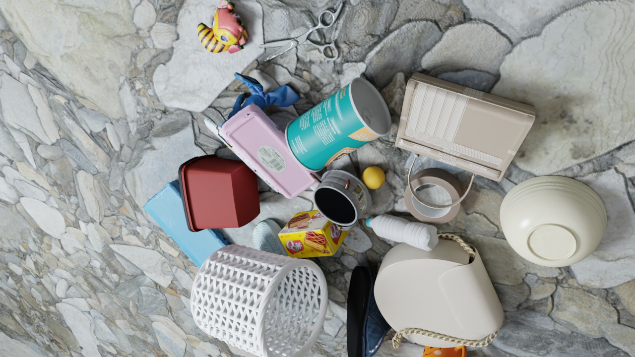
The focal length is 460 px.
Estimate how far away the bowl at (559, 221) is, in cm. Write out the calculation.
Endpoints: (500, 221), (607, 221)
True size ~ 16.3 cm
Size in pixels = 607 - 500 = 107 px
Distance = focal length * true size / size in pixels = 460 * 16.3 / 107 = 70.1 cm
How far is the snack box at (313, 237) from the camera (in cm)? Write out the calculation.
Endpoints: (278, 233), (348, 233)
True size ~ 13.7 cm
Size in pixels = 348 - 278 = 70 px
Distance = focal length * true size / size in pixels = 460 * 13.7 / 70 = 90.0 cm
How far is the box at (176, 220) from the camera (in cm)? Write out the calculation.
Endpoints: (159, 191), (211, 254)
True size ~ 19.5 cm
Size in pixels = sqrt((211 - 159)**2 + (254 - 191)**2) = 82 px
Distance = focal length * true size / size in pixels = 460 * 19.5 / 82 = 109.4 cm
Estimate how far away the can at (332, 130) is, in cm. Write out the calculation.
Endpoints: (295, 157), (383, 98)
True size ~ 17.3 cm
Size in pixels = sqrt((383 - 295)**2 + (157 - 98)**2) = 106 px
Distance = focal length * true size / size in pixels = 460 * 17.3 / 106 = 75.1 cm
